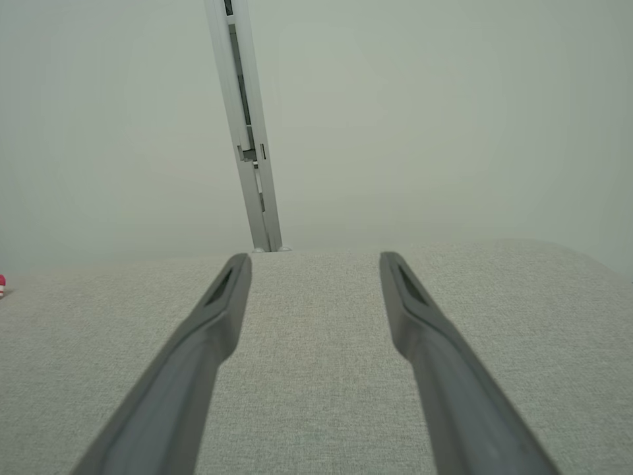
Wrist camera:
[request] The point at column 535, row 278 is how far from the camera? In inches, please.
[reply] 16
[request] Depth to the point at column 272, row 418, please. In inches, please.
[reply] 10
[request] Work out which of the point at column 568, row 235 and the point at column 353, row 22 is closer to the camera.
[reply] point at column 353, row 22
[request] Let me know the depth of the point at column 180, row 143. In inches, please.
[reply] 29
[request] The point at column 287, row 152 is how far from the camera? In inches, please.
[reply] 29
